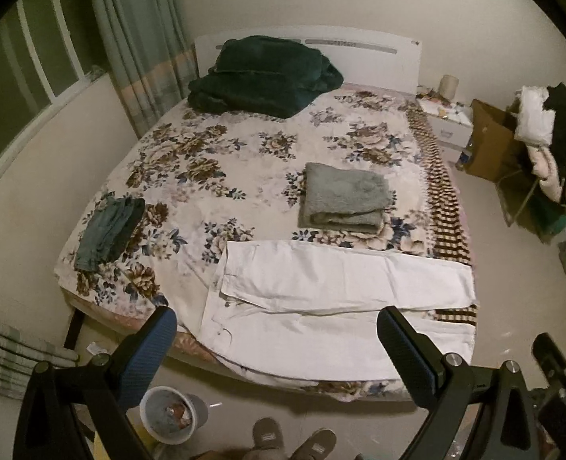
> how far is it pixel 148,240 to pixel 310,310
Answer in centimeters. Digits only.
61.1
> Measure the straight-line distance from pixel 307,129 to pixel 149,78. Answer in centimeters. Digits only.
120.2
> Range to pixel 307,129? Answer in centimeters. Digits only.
113.4
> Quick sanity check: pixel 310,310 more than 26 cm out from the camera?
yes
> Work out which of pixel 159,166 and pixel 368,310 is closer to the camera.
pixel 368,310
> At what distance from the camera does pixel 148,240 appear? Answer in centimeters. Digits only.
78.9
